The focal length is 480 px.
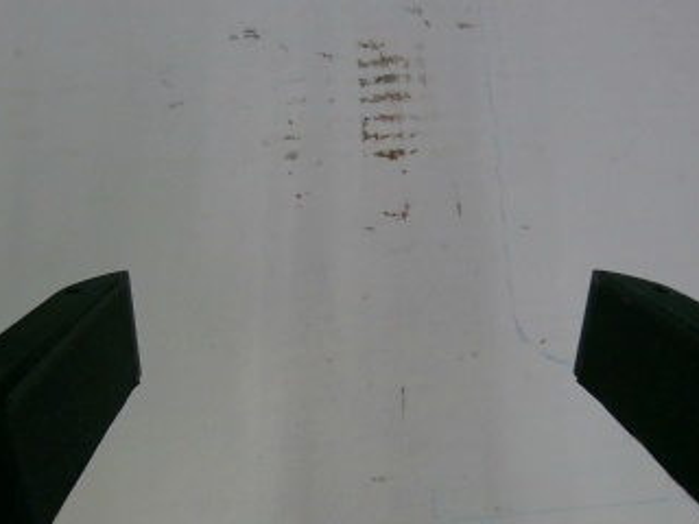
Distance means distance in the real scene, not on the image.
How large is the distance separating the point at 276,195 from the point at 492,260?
0.123 m

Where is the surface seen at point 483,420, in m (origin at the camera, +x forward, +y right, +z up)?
(0.251, 0.069, -0.082)

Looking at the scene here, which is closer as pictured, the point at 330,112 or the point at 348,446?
the point at 348,446

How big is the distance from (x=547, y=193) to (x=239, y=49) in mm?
191

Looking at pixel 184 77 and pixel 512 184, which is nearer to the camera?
pixel 184 77

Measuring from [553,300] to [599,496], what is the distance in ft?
0.339

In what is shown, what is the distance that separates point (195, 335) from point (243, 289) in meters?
0.033

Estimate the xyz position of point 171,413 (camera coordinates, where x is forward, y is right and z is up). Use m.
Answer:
(0.225, -0.087, -0.074)

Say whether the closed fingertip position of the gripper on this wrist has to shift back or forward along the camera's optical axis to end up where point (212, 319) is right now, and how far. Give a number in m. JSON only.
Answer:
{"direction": "forward", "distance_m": 0.122}

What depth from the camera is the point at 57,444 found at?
0.065 meters

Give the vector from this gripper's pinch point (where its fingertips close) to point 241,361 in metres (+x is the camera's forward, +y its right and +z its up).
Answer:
(0.121, -0.054, -0.043)

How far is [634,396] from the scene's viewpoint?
87 mm

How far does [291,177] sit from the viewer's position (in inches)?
9.96

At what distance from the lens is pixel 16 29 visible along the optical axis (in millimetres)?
240

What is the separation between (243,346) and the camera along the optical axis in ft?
0.773

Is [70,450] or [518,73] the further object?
[518,73]

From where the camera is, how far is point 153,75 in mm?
249

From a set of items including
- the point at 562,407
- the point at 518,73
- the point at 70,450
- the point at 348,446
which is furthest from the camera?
the point at 518,73

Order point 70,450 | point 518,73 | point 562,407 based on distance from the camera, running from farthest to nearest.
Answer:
1. point 518,73
2. point 562,407
3. point 70,450

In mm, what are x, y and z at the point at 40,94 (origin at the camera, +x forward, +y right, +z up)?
(237, -163, 88)

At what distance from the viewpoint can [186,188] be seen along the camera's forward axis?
0.243m

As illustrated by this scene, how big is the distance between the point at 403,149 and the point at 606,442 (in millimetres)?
190

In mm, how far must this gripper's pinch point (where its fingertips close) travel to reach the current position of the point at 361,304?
137

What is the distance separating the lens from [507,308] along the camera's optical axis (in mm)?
262

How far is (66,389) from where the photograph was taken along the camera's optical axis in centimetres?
6.8

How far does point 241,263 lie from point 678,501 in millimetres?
261

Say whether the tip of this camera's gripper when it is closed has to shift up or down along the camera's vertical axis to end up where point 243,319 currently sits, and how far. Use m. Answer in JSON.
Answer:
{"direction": "down", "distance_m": 0.023}
